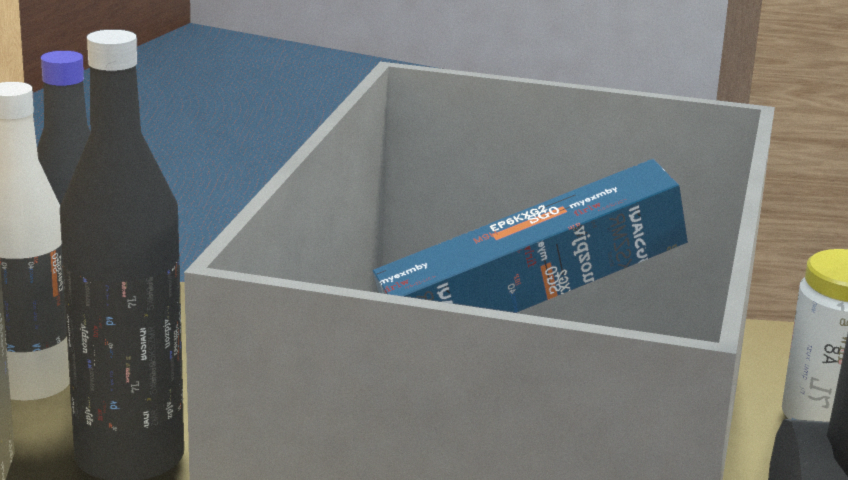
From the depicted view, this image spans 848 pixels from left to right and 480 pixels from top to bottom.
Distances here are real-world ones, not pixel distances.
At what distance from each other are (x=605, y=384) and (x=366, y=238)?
16.48 inches

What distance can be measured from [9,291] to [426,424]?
15.80 inches

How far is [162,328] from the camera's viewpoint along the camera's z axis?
1.050m

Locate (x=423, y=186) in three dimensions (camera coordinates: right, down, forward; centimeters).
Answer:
(0.0, -4.2, 125.3)

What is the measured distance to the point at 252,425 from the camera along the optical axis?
0.905m

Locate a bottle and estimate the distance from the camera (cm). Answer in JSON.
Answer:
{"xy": [121, 284], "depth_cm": 102.1}

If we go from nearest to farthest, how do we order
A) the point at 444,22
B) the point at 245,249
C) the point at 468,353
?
the point at 468,353 < the point at 245,249 < the point at 444,22

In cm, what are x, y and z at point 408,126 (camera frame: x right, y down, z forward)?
(-1.2, -8.8, 123.6)

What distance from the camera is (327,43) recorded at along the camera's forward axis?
193.70 inches

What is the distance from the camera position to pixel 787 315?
254.5 cm

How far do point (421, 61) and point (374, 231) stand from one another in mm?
3594

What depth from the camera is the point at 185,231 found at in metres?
3.622

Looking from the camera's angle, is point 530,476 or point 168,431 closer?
point 530,476

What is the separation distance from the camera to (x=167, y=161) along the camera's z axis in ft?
13.154

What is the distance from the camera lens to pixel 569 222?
1.019m

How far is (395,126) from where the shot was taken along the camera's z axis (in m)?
1.239

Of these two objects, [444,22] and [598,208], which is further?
[444,22]

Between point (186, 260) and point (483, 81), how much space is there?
7.709ft
